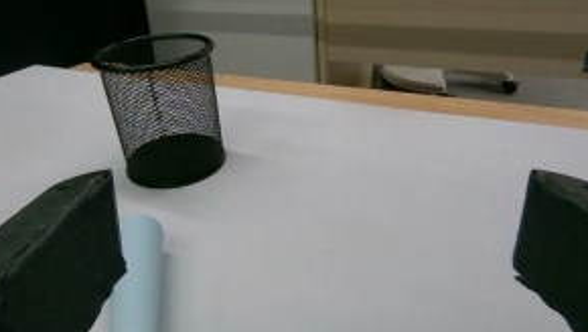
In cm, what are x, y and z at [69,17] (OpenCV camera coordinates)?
(-66.3, -44.2, 126.8)

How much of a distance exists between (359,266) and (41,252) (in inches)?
7.96

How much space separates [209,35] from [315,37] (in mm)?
452

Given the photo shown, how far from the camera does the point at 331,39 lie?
5.092 feet

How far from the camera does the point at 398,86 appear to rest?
207.4 centimetres

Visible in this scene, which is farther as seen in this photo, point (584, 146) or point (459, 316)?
point (584, 146)

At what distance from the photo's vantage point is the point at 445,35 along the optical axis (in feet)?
4.532

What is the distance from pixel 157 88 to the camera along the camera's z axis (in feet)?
0.967

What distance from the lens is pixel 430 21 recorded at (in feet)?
4.505

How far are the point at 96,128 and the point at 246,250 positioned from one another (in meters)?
0.264

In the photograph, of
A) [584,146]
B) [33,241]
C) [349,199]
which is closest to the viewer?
[33,241]

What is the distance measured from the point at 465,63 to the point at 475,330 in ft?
4.401

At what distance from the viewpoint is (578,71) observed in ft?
4.157

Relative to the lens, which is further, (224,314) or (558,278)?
(224,314)

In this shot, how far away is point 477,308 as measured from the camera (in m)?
0.218

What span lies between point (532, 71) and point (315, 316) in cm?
135.4

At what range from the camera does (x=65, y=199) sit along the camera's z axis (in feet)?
0.255

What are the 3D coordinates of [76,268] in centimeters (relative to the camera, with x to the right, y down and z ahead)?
(-3.8, 1.8, 7.5)

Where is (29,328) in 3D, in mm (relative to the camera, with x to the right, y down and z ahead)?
(-39, 24, 63)

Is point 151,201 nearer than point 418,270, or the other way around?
point 418,270

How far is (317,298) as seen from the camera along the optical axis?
23.0 centimetres

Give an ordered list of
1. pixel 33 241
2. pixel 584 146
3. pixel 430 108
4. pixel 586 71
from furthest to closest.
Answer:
pixel 586 71, pixel 430 108, pixel 584 146, pixel 33 241

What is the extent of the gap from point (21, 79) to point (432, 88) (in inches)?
65.32
